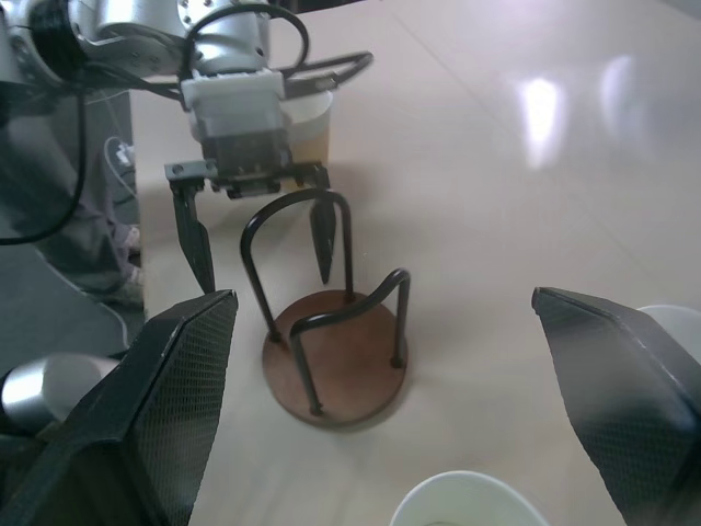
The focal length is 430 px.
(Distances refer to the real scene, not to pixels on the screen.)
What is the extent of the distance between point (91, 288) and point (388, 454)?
1.081 metres

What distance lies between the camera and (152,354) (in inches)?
2.71

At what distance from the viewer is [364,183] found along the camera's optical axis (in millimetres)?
424

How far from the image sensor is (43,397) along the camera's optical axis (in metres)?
0.390

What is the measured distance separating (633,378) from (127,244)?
4.041ft

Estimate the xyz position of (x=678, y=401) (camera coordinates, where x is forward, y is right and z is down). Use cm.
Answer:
(6.1, 4.7, 1.9)

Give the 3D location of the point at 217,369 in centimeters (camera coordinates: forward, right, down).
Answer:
(8.9, -2.6, 2.1)

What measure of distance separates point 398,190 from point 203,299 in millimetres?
345

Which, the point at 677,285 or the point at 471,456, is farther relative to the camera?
the point at 677,285

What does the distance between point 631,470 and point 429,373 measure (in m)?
0.237

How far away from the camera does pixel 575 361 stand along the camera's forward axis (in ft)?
0.275

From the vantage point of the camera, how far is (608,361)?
0.243 feet

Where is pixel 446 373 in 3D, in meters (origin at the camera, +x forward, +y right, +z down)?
(0.301, 0.070, 0.075)

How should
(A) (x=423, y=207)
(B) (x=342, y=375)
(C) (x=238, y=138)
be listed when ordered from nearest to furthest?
1. (C) (x=238, y=138)
2. (B) (x=342, y=375)
3. (A) (x=423, y=207)

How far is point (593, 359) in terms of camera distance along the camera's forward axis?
0.257 feet

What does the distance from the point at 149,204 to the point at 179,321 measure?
0.385 m

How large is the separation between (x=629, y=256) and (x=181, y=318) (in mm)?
385

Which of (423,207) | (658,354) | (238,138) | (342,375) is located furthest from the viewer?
(423,207)

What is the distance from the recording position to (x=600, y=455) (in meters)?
0.076

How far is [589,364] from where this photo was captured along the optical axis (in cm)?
7.9

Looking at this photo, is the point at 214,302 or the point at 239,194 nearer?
the point at 214,302

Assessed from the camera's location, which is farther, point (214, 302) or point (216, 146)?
point (216, 146)

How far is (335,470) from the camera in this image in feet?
0.873
